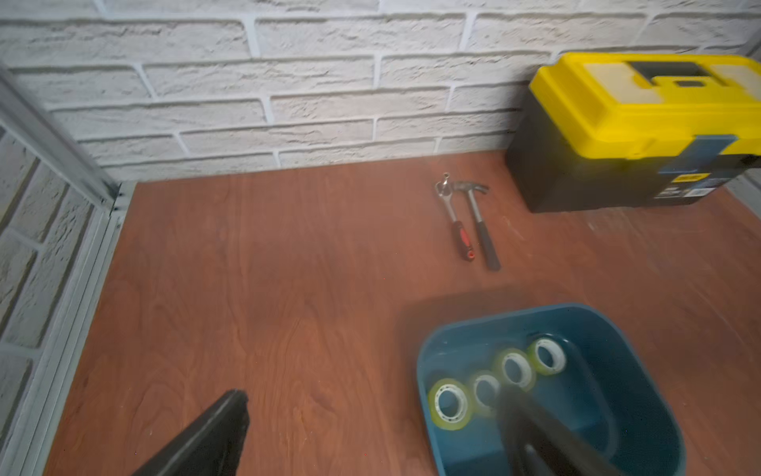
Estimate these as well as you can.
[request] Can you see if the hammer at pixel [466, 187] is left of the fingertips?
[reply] No.
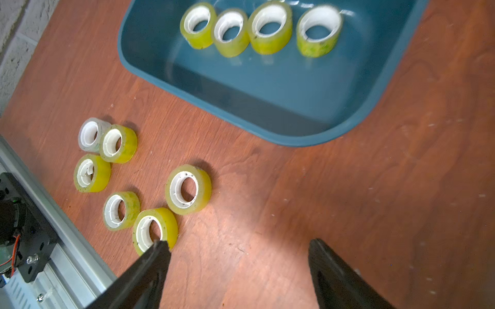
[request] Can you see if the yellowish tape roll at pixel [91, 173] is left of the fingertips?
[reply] Yes.
